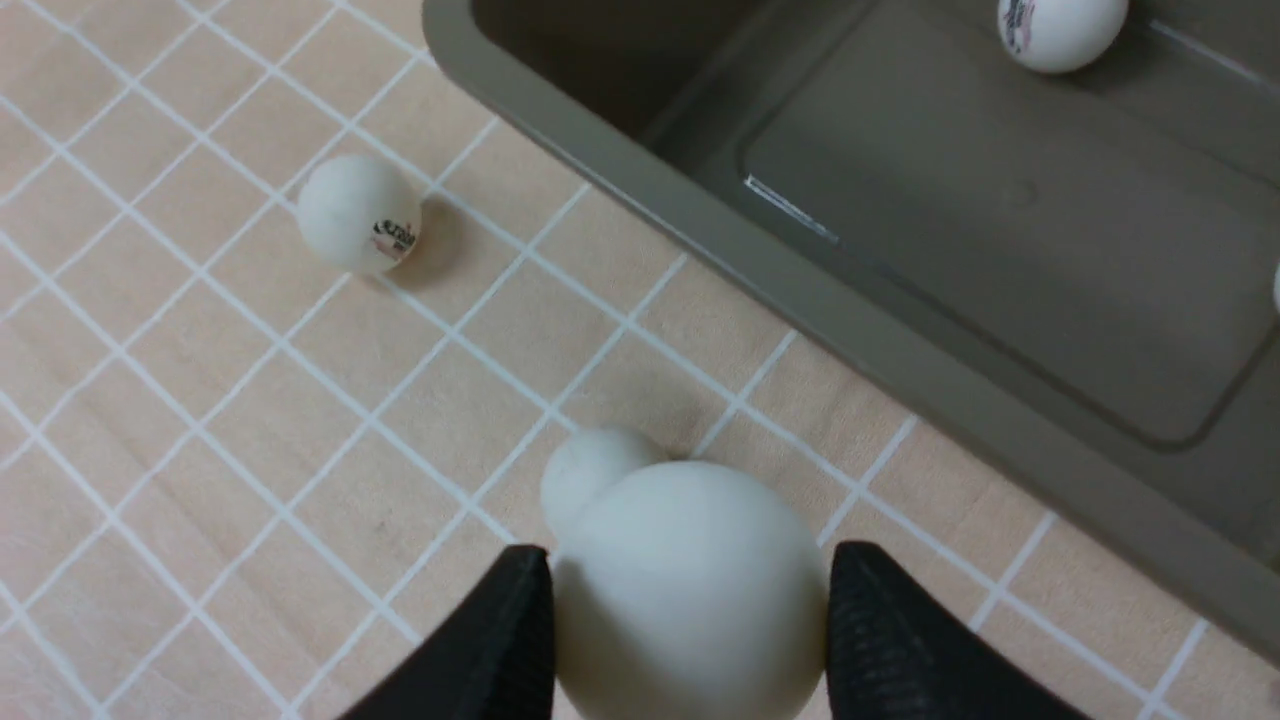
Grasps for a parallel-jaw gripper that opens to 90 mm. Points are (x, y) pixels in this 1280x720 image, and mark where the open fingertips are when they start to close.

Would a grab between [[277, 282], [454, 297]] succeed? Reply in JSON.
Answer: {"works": false, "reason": "slips"}

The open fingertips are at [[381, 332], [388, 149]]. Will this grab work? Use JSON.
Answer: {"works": true}

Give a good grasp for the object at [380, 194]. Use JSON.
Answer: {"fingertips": [[306, 290], [447, 186]]}

